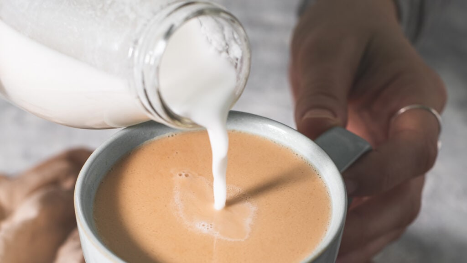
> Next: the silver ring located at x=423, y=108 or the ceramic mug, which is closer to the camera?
the ceramic mug
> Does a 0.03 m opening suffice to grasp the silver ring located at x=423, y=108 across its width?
yes
